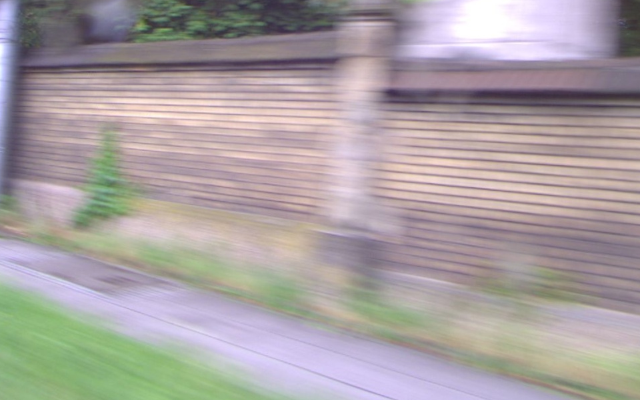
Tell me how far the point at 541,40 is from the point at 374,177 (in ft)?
6.10

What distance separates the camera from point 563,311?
17.1 ft

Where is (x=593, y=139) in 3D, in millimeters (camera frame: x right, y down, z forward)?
(2127, -453, 5171)

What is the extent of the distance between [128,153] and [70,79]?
1566mm

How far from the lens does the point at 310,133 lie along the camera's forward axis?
660 centimetres

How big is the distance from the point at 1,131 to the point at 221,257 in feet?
13.7

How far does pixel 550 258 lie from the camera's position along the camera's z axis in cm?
532

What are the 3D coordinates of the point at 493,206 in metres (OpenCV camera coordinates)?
(1.45, 0.05, 5.56)

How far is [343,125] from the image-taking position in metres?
6.20

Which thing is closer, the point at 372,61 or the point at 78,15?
the point at 372,61

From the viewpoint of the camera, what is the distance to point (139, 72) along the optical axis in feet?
26.1

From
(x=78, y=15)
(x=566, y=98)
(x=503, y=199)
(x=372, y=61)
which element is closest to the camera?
(x=566, y=98)

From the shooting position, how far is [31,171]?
361 inches

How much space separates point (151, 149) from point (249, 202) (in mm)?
1676

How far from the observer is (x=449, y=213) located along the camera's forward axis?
18.8ft

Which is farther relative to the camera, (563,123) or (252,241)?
(252,241)

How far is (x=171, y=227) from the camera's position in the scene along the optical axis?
757 centimetres

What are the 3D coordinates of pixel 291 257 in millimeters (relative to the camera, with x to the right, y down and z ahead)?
(-296, 550, 6587)

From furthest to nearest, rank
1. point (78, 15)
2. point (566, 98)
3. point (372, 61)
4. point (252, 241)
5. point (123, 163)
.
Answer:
point (78, 15) > point (123, 163) > point (252, 241) > point (372, 61) > point (566, 98)

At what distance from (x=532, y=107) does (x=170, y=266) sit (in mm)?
3998

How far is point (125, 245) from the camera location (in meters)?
7.77

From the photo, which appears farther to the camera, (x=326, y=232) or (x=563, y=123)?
(x=326, y=232)

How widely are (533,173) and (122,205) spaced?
4905 mm
